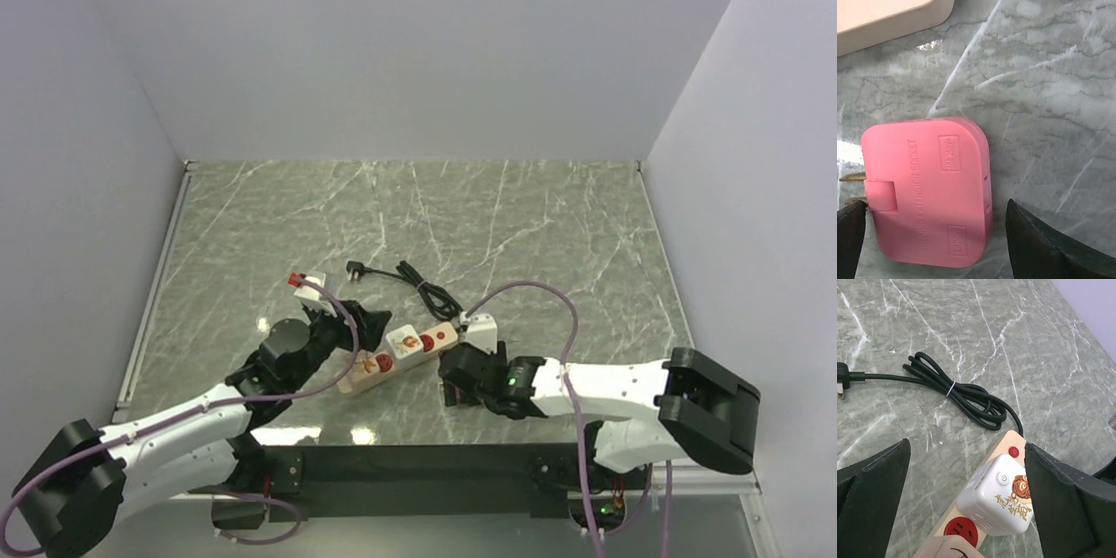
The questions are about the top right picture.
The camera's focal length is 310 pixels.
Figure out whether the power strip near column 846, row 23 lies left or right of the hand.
left
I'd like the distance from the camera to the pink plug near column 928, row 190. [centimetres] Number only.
13.2
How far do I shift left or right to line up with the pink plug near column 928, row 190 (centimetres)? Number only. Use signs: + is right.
-0.2
